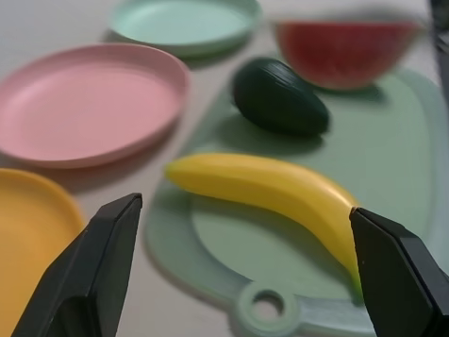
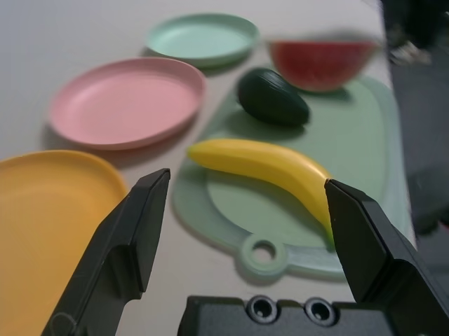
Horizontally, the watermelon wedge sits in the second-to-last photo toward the right.
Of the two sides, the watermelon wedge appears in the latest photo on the right.
